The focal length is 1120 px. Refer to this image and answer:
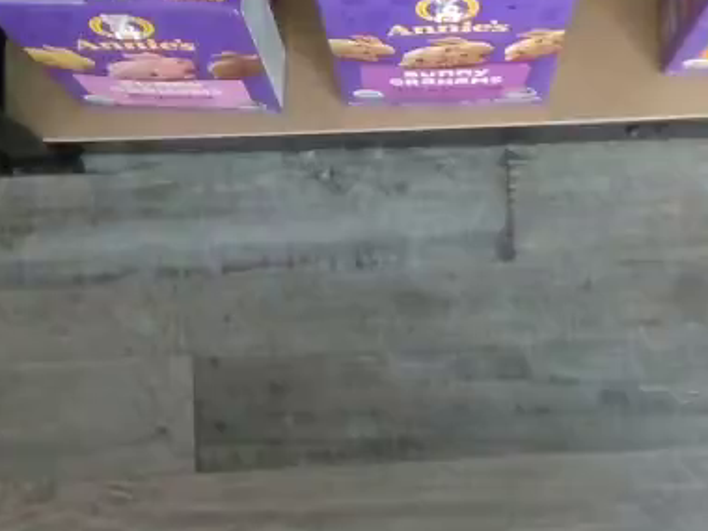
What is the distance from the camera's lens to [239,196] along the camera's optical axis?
0.85 meters

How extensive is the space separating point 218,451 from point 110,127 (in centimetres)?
24.1

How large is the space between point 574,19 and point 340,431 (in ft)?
1.09

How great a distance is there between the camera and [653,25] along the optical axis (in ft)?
2.53

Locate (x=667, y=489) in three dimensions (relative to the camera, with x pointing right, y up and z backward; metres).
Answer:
(0.221, -0.157, -0.782)

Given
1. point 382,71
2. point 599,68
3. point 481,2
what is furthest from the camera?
point 599,68

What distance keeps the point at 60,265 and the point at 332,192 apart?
8.27 inches

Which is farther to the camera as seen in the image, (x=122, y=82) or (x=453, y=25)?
(x=122, y=82)

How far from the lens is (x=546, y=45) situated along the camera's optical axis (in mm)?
663

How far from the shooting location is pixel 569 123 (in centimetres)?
77.3

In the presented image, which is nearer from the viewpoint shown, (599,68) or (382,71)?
(382,71)

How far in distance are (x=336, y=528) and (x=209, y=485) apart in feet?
0.32

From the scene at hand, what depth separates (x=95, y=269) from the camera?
84.4 cm

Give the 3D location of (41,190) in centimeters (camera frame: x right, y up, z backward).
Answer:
(-23.5, 5.6, -85.9)

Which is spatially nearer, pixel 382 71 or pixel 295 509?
pixel 382 71

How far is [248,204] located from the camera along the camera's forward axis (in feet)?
2.77

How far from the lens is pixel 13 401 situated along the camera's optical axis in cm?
83.0

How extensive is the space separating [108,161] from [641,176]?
0.40 metres

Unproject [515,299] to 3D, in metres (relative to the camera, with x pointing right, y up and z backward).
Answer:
(0.118, -0.024, -0.816)

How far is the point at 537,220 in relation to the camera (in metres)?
0.83

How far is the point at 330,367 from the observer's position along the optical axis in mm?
817

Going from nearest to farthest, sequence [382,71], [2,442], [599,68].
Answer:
[382,71], [599,68], [2,442]

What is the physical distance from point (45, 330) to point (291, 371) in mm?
186
